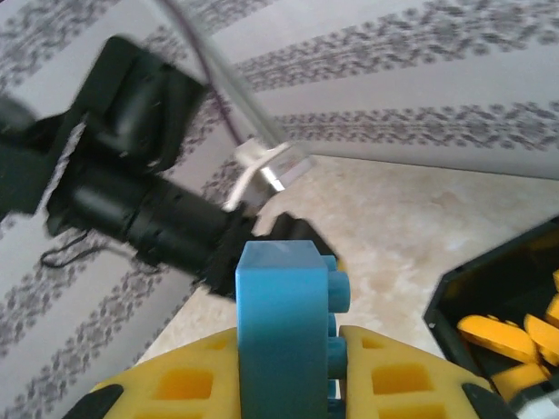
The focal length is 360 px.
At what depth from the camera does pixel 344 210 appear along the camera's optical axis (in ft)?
1.970

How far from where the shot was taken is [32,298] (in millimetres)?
612

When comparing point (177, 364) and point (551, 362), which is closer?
point (177, 364)

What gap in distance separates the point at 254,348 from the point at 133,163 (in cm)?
19.4

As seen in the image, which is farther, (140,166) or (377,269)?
(377,269)

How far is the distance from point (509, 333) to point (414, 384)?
30.8 cm

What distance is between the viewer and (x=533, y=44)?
326mm

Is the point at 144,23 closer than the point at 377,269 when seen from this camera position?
No

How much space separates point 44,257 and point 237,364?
669mm

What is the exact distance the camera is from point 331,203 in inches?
24.92

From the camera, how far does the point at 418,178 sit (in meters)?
0.546

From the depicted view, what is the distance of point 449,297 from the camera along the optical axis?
1.123 ft

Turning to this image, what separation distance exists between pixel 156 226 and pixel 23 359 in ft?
1.933

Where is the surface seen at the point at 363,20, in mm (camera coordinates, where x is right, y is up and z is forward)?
(101, 228, 427)

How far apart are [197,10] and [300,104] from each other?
244 mm

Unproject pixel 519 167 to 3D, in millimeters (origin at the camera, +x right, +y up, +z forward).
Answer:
(305, 53, 447)

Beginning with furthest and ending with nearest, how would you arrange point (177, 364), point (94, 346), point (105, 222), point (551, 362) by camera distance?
point (94, 346)
point (551, 362)
point (105, 222)
point (177, 364)

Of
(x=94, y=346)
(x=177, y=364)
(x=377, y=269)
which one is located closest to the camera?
(x=177, y=364)

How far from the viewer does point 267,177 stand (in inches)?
10.65

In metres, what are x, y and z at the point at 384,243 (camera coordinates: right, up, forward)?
(0.149, -0.048, 0.504)

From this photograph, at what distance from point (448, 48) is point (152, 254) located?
1.207 feet

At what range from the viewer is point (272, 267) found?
74mm

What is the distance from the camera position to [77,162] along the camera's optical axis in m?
0.226
